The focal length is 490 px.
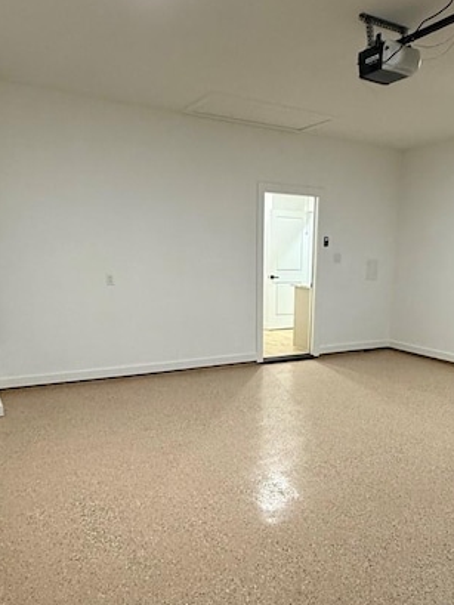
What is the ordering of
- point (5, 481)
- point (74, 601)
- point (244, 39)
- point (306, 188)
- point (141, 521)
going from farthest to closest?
1. point (306, 188)
2. point (244, 39)
3. point (5, 481)
4. point (141, 521)
5. point (74, 601)

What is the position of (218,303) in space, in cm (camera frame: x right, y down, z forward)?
(-7, 8, 567)

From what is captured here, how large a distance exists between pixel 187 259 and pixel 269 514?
350 centimetres

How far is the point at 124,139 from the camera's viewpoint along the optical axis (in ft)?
17.2

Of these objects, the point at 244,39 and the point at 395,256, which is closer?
the point at 244,39

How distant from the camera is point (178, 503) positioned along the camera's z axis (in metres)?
2.55

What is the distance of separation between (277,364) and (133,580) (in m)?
4.06

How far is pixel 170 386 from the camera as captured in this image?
4.92 metres

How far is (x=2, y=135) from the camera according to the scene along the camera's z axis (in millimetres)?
4789

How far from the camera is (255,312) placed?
587cm

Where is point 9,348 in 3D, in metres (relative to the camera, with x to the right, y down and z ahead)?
(-1.98, 0.50, 4.83)

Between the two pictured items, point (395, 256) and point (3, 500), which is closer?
point (3, 500)

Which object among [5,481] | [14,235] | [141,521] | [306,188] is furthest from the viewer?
[306,188]

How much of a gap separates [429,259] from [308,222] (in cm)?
261

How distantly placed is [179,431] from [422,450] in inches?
70.2

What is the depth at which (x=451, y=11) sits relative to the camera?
2.95 m

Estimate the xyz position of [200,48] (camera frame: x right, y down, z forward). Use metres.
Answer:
(-0.13, -1.59, 3.66)

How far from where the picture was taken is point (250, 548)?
2.11m

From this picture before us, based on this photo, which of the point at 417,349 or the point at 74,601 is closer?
the point at 74,601

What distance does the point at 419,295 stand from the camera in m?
6.34

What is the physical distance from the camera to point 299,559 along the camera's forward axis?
6.59 ft

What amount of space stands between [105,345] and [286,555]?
3555mm

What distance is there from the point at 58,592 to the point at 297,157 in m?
5.18
